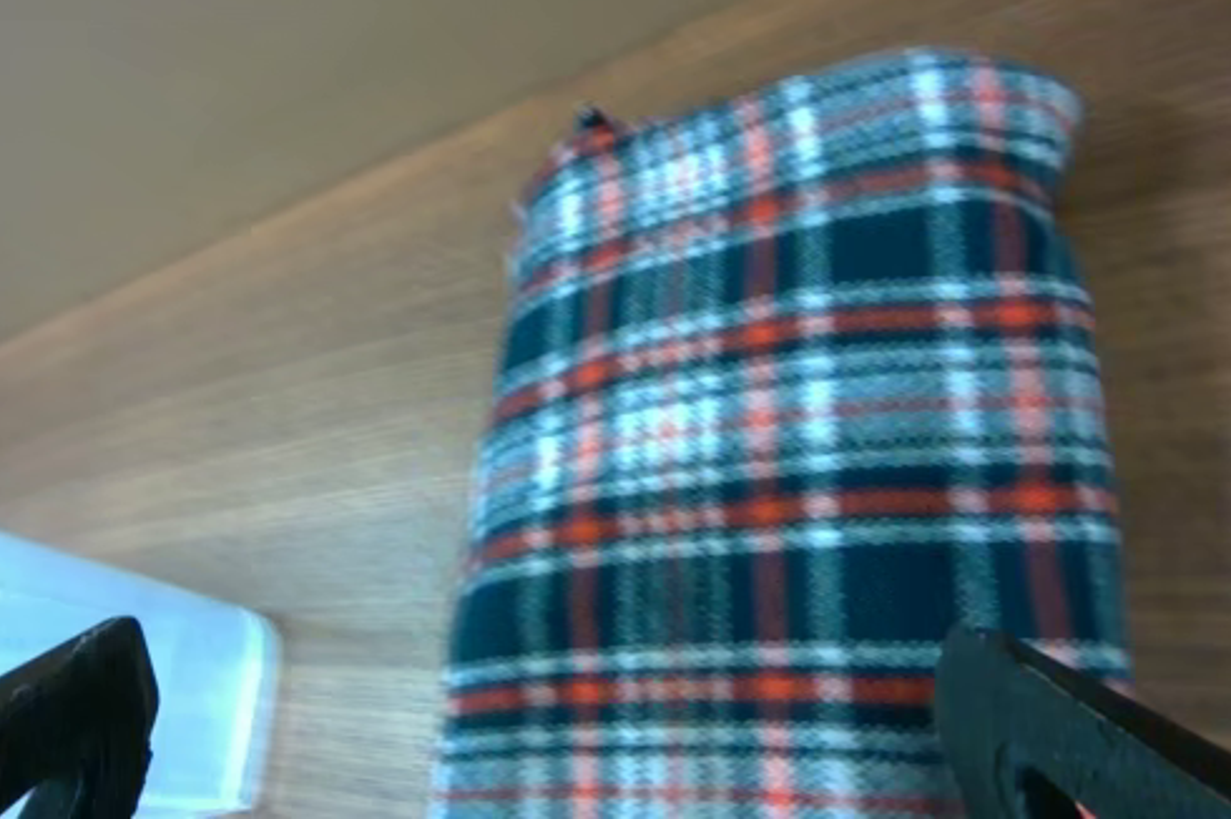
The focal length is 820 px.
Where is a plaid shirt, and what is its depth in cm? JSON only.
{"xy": [800, 481], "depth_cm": 16.5}
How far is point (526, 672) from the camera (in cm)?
17.9
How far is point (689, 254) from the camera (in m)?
0.198
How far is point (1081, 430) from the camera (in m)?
0.155
